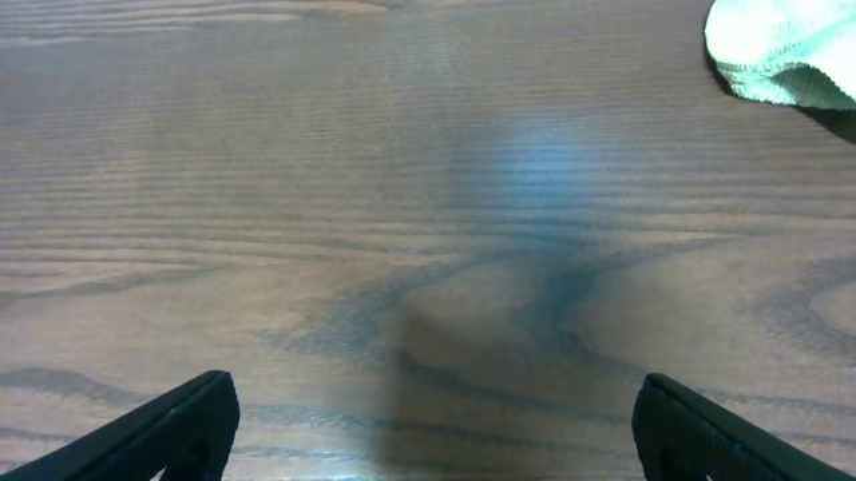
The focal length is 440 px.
Lining up the fingers on the cloth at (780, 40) means moving them 19.4 centimetres right and 6.7 centimetres up.
Along the tool axis, the cloth sits beyond the tool tip by 19.4 centimetres.
